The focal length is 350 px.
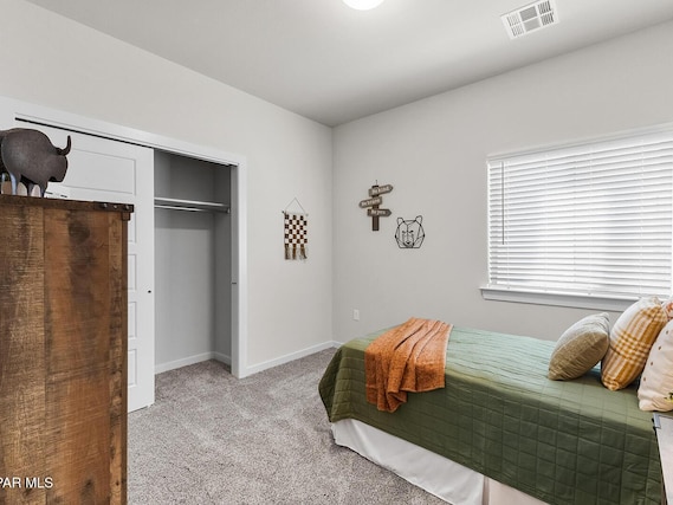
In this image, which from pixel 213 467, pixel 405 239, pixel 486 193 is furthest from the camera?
pixel 405 239

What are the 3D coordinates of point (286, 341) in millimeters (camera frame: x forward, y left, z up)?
(3932, 551, -996)

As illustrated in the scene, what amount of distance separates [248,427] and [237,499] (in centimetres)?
72

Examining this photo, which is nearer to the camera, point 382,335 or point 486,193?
point 382,335

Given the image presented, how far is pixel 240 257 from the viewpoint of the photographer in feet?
11.4

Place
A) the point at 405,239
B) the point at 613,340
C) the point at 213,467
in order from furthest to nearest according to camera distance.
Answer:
the point at 405,239
the point at 213,467
the point at 613,340

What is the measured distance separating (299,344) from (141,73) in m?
3.00

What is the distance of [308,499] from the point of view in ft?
5.89

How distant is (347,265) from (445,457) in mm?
2712

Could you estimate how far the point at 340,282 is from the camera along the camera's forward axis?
4.38 metres

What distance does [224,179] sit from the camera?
13.3ft

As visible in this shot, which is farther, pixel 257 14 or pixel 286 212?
pixel 286 212

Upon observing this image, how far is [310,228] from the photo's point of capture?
417cm

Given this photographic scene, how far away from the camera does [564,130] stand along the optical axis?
105 inches

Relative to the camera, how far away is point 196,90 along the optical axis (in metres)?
3.13

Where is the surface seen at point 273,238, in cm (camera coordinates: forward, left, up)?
(378, 67, 15)

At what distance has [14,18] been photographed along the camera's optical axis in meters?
2.22

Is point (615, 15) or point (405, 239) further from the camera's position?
point (405, 239)

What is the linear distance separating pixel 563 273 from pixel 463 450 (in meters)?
1.77

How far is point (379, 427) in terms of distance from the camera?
6.61ft

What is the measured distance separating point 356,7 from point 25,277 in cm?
206

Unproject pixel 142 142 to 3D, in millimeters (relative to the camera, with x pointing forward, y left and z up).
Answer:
(2803, 1522, 868)

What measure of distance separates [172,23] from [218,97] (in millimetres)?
867
